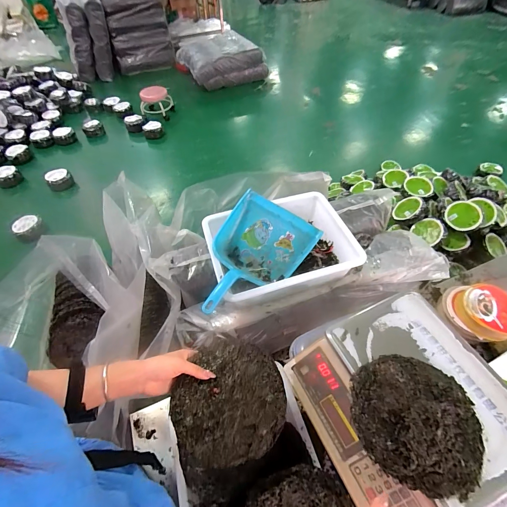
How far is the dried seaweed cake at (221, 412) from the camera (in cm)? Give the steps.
Opposite edges: (227, 339), (227, 468)
Physical size ≈ 22.7 cm
Size in pixels = 468 − 339 = 129 px
Focal length ≈ 280 px
Distance from the camera = focal length × physical size ÷ size in pixels = 280 × 22.7 ÷ 129 = 49.3 cm
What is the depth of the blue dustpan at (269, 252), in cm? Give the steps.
Opposite edges: (280, 206), (207, 314)
Physical size ≈ 32.7 cm
Size in pixels = √((280 − 207)² + (314 − 206)²) = 130 px
Distance from the camera = focal length × physical size ÷ size in pixels = 280 × 32.7 ÷ 130 = 70.4 cm
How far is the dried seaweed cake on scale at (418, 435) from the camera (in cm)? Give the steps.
Opposite edges: (419, 359), (420, 491)
Physical size ≈ 21.0 cm
Size in pixels = √((420 − 419)² + (491 − 359)²) = 132 px
Distance from the camera = focal length × physical size ÷ size in pixels = 280 × 21.0 ÷ 132 = 44.5 cm
